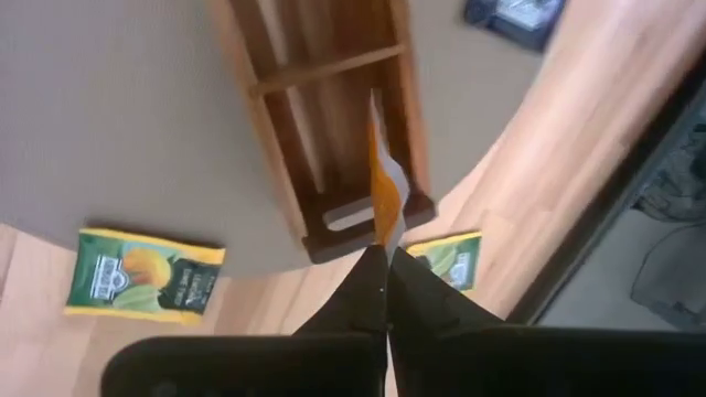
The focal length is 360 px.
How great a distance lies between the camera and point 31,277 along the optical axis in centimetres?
19.5

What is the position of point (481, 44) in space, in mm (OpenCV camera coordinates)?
(81, -96, 218)

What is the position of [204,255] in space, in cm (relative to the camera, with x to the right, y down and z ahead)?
(-8.9, 3.3, 21.8)

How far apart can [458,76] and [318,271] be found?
0.528 ft

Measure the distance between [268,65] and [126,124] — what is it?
76 millimetres

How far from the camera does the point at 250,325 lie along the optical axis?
26.0cm

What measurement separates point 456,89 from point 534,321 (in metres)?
0.251

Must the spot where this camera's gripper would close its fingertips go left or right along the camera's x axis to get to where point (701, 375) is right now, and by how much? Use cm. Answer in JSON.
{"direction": "right", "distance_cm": 2.5}

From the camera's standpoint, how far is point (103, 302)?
0.210m

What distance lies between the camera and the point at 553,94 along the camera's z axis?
0.254 m

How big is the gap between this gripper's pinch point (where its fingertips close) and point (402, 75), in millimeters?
91

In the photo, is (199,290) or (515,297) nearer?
(199,290)

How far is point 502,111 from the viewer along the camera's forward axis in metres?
0.245

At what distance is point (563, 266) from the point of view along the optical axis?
0.331 meters

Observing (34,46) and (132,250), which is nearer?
(34,46)

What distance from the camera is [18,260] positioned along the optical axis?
189 mm

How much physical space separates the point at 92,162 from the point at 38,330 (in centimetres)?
11.5

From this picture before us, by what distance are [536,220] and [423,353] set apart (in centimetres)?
28.4

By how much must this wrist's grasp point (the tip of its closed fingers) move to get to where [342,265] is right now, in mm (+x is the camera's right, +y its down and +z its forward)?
(-16, 28, 152)

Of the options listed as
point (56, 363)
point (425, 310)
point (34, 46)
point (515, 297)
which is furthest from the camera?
point (515, 297)

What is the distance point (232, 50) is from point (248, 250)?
133 mm

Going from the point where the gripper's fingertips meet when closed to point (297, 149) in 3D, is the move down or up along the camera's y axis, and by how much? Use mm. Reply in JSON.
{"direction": "up", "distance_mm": 47}

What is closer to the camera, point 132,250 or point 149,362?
point 149,362

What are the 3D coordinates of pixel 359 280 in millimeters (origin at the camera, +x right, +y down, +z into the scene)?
(2, 18, 80)

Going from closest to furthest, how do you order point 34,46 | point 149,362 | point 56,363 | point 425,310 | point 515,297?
point 149,362 < point 425,310 < point 34,46 < point 56,363 < point 515,297

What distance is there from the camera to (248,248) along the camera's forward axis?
22.9 centimetres

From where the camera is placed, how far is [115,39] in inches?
6.30
